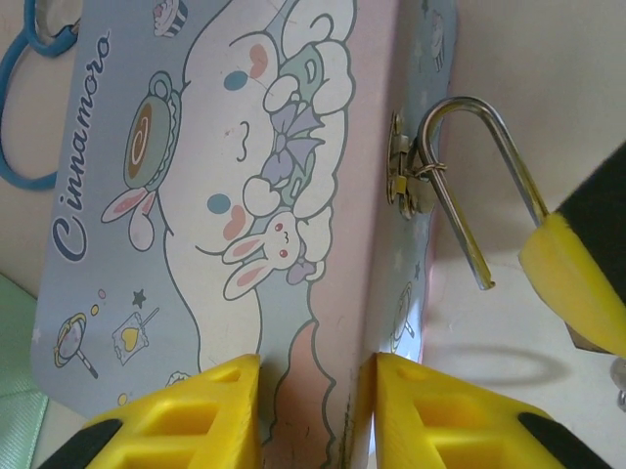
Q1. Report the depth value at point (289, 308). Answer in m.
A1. roughly 0.087 m

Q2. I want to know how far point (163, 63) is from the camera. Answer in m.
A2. roughly 0.116 m

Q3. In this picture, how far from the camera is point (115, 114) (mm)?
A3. roughly 128 mm

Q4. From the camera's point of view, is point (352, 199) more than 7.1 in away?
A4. no

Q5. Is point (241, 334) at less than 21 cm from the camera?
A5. yes

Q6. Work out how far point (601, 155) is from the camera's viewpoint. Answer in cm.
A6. roughly 12.1 cm

